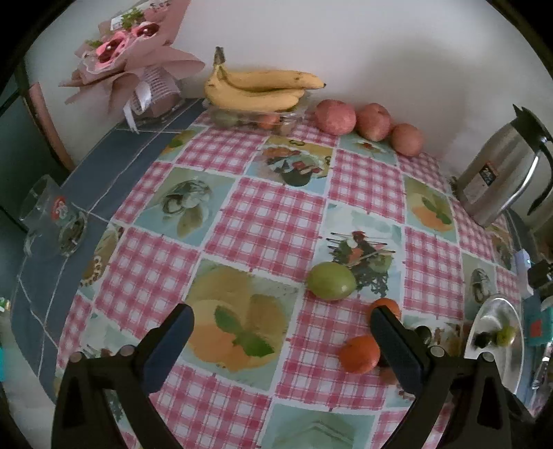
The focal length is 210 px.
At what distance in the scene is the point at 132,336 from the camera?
0.599 ft

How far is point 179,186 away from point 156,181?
5.1 cm

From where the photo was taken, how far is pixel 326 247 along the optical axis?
0.253 m

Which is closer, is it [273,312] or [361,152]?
[273,312]

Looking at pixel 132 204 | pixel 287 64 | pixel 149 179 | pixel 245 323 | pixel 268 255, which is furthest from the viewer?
pixel 287 64

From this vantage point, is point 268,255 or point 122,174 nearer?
point 268,255

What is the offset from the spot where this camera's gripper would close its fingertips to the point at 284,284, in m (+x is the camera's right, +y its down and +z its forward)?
(0.005, 0.011, 0.099)

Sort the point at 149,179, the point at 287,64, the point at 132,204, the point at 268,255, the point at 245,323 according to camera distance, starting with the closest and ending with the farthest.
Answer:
the point at 245,323 < the point at 268,255 < the point at 132,204 < the point at 149,179 < the point at 287,64

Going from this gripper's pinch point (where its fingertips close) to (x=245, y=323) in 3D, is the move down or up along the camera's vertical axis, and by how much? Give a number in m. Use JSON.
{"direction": "down", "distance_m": 0.049}

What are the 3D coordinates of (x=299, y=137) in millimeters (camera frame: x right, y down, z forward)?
(36, -194, 355)

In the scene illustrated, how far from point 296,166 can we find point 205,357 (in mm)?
285

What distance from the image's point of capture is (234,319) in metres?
0.207

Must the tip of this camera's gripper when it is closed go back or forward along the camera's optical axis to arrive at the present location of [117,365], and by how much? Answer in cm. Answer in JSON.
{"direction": "back", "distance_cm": 7.9}

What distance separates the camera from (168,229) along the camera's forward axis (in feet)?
0.819

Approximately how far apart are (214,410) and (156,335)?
155mm

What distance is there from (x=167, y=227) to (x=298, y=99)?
1.016 feet

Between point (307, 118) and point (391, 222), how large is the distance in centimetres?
28.0

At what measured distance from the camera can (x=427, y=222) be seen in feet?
0.927

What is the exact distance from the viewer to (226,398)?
165mm

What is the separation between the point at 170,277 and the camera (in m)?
0.221

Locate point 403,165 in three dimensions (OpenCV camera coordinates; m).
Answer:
(0.241, -0.152, 0.345)

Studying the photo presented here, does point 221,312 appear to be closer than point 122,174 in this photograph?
Yes

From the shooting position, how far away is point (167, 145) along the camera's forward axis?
13.02 inches

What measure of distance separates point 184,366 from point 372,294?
22.5 cm

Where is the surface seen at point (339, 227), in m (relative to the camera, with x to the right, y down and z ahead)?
(0.077, -0.020, 0.268)

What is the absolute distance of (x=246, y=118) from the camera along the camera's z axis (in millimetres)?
340

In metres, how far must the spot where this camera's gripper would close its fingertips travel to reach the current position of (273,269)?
0.106
